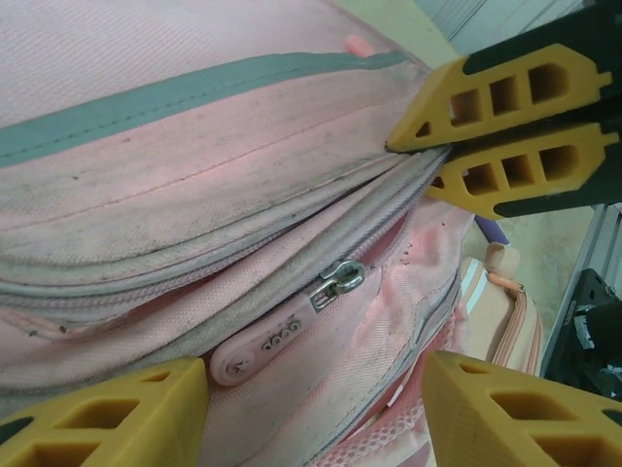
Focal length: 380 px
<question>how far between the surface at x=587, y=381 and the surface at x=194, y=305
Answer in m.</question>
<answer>0.434m</answer>
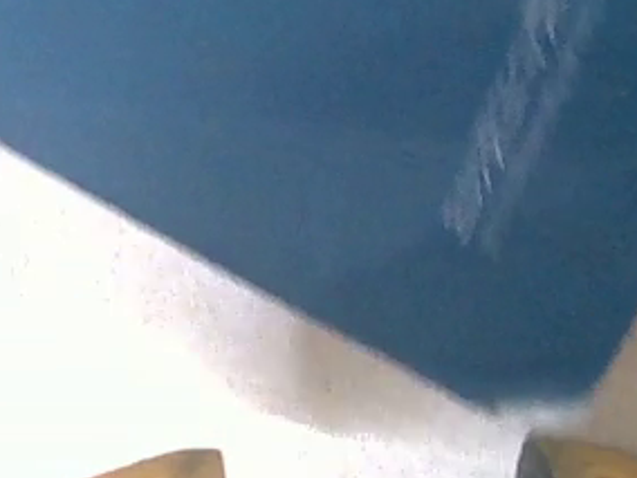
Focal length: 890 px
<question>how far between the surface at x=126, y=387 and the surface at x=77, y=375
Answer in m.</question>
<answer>0.008m</answer>
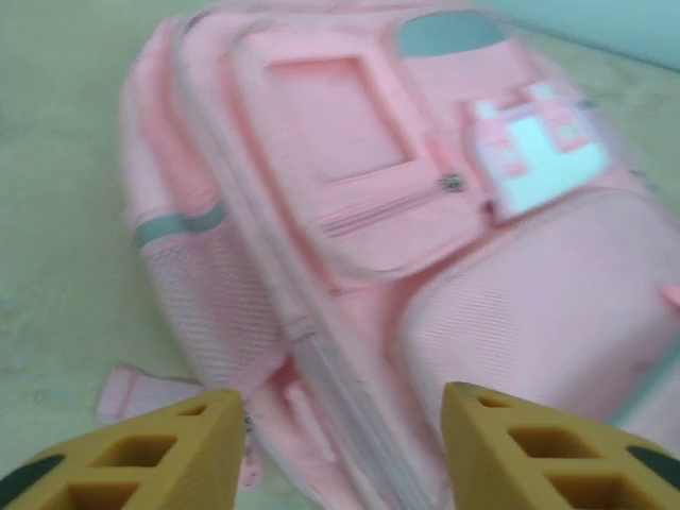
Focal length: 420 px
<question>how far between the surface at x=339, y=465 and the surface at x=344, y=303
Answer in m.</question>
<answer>0.072m</answer>
